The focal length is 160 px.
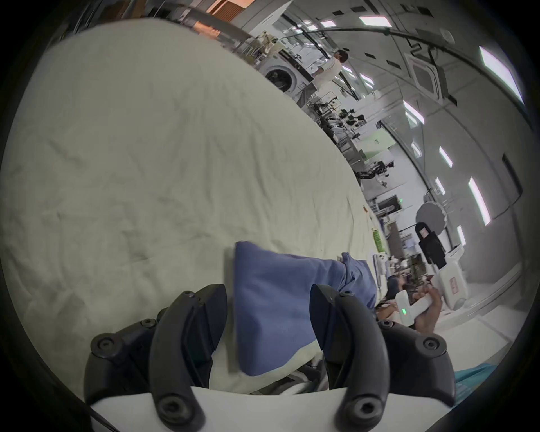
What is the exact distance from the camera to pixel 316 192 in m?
0.41

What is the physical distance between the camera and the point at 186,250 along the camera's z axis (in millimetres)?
137

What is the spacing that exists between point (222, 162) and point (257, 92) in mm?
409

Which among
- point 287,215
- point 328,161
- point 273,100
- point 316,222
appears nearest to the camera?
point 287,215

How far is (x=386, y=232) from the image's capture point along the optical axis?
9.808ft

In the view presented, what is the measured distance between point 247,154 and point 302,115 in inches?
28.03

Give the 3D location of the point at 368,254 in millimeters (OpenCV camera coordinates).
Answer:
(451, 174, 633)

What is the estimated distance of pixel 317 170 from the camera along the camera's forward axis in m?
0.49

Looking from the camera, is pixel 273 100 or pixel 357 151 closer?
pixel 273 100

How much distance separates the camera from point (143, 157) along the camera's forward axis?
0.12 meters

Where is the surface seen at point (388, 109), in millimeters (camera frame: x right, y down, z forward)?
(5417, -4892, 4841)

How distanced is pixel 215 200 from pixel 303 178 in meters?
0.25

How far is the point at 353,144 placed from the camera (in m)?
4.54

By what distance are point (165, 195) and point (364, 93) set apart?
32.262 ft

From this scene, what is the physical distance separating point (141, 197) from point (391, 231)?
4.19 meters

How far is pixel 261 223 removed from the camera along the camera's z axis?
22.1 cm

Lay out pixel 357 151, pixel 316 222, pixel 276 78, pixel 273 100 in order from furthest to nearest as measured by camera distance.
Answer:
pixel 357 151
pixel 276 78
pixel 273 100
pixel 316 222

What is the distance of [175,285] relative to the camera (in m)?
0.12

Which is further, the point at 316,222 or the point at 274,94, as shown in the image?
the point at 274,94

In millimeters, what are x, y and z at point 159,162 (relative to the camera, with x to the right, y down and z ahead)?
(-116, -57, 134)

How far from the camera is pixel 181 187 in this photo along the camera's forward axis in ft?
0.49

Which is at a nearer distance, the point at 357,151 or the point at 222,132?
the point at 222,132

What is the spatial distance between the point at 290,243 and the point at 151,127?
0.838ft
